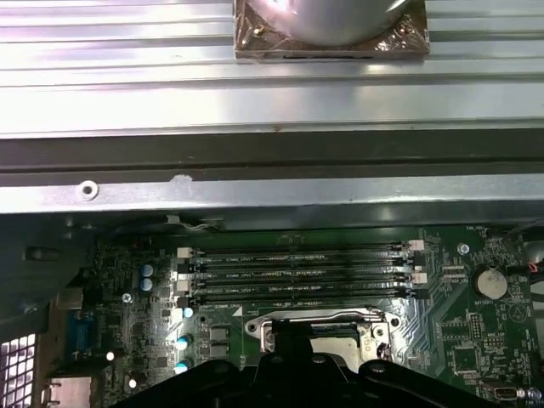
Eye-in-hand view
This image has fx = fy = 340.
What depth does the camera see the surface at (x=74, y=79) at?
265 millimetres.
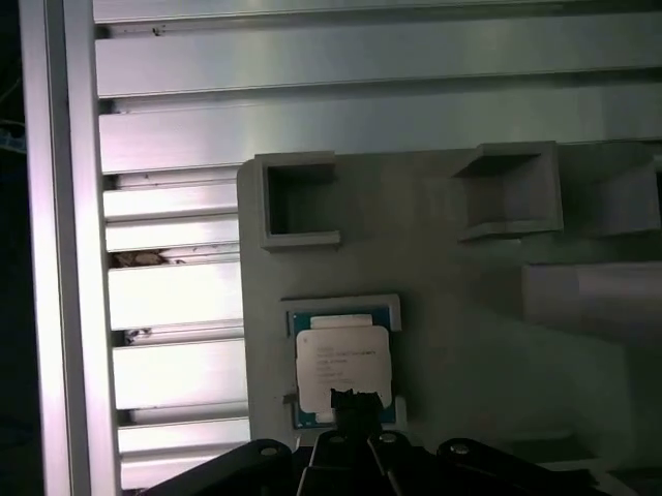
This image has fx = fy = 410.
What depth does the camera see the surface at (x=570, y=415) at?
206 millimetres.
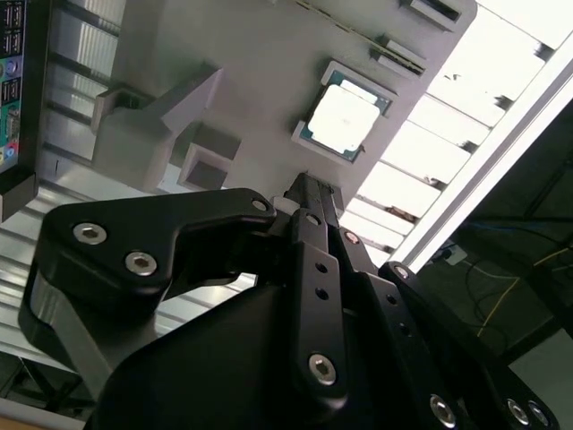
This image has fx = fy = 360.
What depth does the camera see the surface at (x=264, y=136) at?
287 millimetres.
